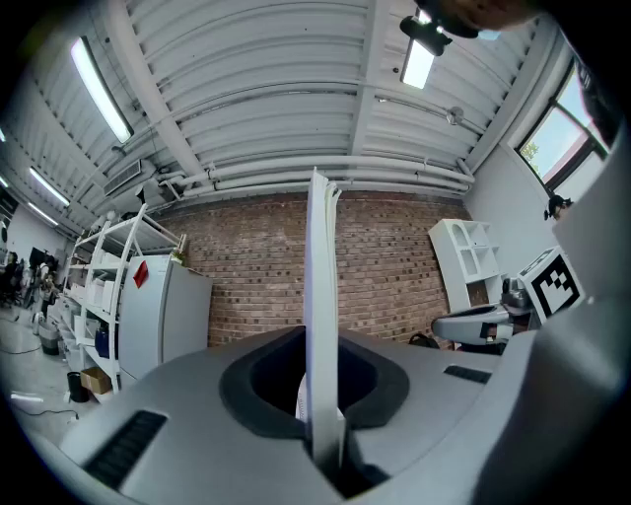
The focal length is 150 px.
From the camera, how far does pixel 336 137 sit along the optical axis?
1425mm

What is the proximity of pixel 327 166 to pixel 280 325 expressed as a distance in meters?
1.59

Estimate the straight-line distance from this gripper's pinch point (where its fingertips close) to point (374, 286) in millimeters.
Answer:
1301

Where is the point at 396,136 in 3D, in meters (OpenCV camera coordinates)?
(0.972, -1.371, 1.362)

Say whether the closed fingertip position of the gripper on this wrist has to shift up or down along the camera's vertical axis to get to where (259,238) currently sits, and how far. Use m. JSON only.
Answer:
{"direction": "up", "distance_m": 0.199}

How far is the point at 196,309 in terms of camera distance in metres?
0.95

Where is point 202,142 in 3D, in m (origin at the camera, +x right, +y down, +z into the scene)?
(-1.281, -1.266, 1.233)

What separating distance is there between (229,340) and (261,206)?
4.599 feet

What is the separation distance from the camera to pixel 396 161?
51.60 inches

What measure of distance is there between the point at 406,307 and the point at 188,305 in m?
1.80

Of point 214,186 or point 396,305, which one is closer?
point 396,305

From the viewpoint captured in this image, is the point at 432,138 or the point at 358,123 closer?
the point at 358,123

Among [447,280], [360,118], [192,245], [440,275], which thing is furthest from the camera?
[192,245]

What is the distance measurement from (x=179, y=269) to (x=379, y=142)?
7.573 ft

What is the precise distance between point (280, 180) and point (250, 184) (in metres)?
0.34

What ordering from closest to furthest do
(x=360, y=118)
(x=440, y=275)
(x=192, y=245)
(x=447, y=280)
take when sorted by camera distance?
(x=360, y=118)
(x=447, y=280)
(x=440, y=275)
(x=192, y=245)

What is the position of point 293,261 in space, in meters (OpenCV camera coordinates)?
(-0.194, 0.085, 1.358)

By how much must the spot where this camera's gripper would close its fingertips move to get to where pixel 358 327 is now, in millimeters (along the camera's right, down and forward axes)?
(357, 574, 1026)

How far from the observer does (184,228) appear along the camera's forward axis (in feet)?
4.95

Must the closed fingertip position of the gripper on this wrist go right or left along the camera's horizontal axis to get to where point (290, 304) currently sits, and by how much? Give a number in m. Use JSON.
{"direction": "left", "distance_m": 0.211}

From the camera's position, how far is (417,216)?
159.3 centimetres

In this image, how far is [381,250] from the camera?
1.41m

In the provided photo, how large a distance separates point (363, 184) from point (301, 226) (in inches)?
35.26

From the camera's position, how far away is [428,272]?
1318 mm

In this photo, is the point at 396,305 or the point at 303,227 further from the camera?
the point at 303,227

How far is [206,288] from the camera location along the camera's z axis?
3.631 feet

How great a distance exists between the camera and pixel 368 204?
1635 mm
